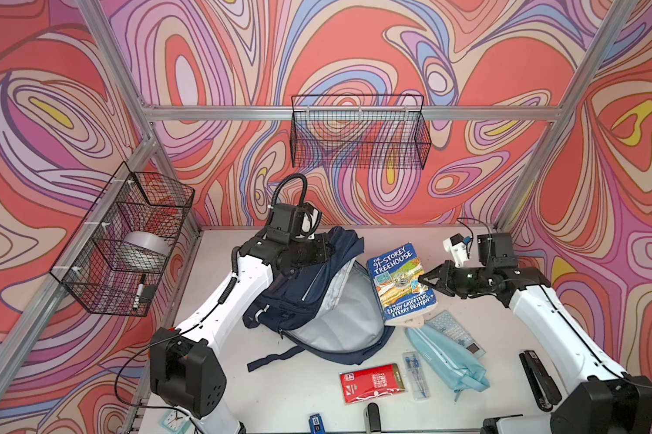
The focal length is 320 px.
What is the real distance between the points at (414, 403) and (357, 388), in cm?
14.9
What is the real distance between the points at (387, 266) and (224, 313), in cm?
49.4
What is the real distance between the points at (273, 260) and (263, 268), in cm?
2.8
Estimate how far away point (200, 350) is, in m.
0.43
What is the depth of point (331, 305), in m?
0.77
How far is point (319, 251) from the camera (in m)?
0.73
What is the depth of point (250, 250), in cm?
58.9
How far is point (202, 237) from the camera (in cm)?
121.2
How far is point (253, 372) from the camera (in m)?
0.88
